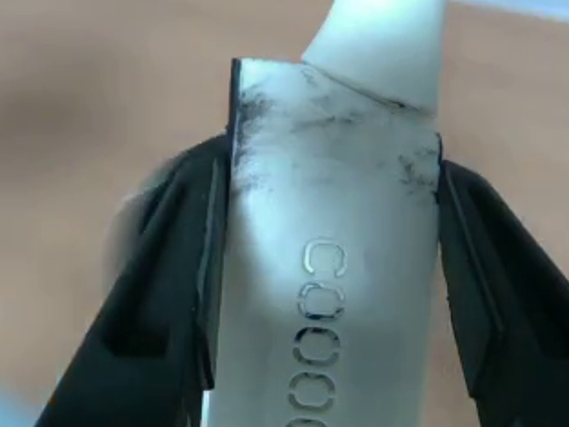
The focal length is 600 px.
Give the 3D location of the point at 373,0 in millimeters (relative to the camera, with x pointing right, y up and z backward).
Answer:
(20, 47, -129)

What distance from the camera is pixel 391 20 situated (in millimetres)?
129

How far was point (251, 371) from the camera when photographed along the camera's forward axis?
4.72 inches

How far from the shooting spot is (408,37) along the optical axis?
0.423 ft

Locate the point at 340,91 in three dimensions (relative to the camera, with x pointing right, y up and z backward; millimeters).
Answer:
(12, 26, -128)

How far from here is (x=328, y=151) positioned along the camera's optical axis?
0.12 metres

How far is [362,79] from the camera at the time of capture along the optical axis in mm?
128

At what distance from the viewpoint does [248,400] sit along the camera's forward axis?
0.12m

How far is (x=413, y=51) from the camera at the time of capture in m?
0.13

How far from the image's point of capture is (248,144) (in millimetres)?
125

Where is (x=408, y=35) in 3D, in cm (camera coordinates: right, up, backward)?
(2.7, 3.9, -12.9)

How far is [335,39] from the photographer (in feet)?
0.42
